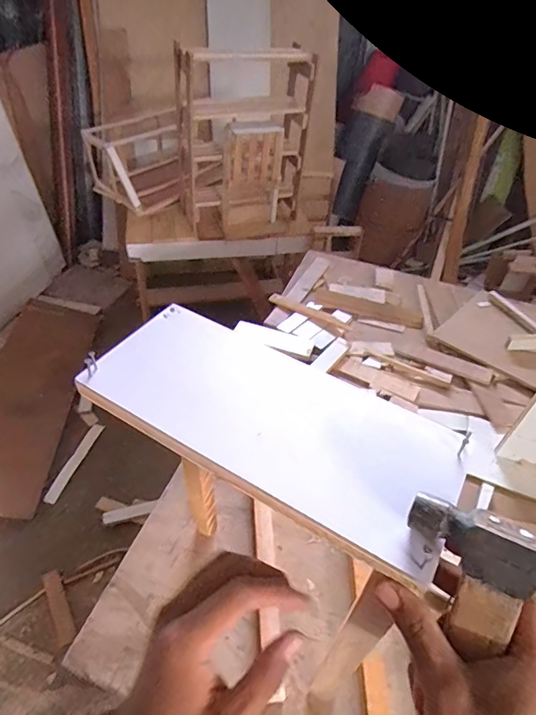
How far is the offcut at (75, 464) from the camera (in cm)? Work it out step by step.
Endpoints: (99, 424), (46, 504)
True span ≈ 35.8 cm
Apparent span = √((99 - 46)² + (504 - 424)²) = 96 px
Focal length ≈ 450 px
Depth = focal length × true span / apparent span = 450 × 35.8 / 96 = 167.8 cm
